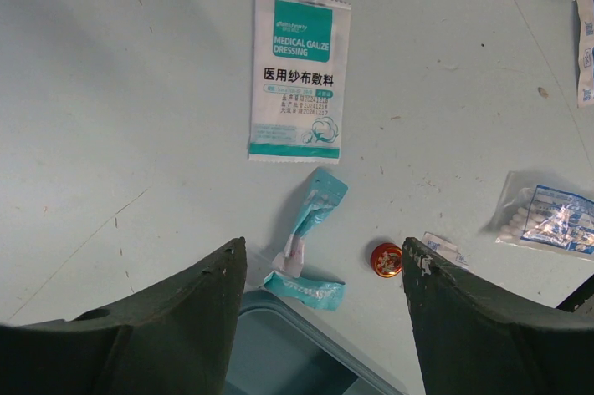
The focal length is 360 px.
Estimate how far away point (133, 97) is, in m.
0.21
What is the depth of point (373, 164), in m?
0.25
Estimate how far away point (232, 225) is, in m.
0.24
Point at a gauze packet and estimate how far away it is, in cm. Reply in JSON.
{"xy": [302, 28], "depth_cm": 21.9}
